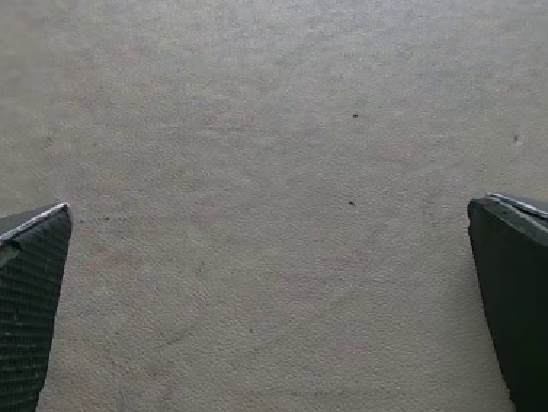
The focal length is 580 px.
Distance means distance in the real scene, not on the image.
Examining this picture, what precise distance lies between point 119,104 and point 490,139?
0.082m

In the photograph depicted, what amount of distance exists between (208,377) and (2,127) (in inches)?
3.09

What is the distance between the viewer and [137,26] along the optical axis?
0.150 metres

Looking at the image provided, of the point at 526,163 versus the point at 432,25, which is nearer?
the point at 526,163

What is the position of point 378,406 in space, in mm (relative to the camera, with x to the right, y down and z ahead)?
(16, 30, 91)

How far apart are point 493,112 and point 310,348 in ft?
0.221

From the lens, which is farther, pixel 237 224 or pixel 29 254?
pixel 237 224

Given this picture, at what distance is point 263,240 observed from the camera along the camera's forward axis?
0.109 meters

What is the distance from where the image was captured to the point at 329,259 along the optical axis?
107 millimetres

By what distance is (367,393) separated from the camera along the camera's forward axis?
0.092 metres

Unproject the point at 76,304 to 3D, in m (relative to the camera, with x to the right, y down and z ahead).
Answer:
(-0.035, 0.018, 0.102)

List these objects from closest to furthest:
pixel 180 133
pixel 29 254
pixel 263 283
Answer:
pixel 29 254
pixel 263 283
pixel 180 133

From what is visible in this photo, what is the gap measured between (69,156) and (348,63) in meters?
0.069

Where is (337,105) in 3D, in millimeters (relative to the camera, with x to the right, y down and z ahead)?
(14, -23, 130)

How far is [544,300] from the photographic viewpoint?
80 mm

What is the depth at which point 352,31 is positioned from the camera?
0.145 meters

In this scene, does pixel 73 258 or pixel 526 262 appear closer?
pixel 526 262

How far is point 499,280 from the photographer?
0.093m

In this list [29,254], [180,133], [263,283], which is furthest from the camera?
[180,133]

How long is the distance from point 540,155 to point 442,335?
0.152 ft

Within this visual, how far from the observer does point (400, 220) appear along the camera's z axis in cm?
11.1

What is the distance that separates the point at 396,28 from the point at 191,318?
90 millimetres

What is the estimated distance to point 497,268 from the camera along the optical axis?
94mm
